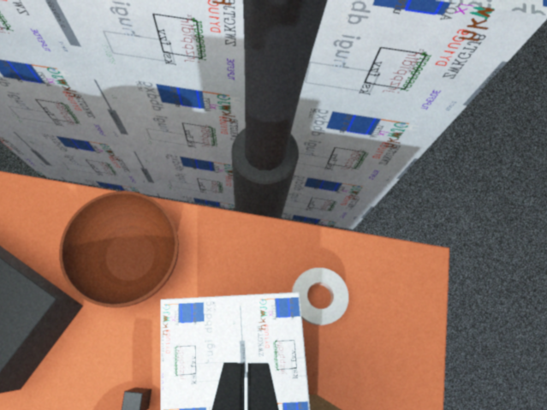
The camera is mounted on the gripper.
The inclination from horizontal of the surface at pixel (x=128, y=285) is 35°.
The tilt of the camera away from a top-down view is 18°.
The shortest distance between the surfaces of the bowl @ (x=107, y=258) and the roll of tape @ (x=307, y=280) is 143 mm.
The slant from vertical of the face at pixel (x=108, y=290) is 44°.
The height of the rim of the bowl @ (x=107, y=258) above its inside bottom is 55 mm.
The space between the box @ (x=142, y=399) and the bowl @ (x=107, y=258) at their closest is 87 mm.
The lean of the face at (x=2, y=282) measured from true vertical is 90°.
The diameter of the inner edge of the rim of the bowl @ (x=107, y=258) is 129 mm.
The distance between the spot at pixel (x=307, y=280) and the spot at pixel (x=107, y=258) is 252 mm.
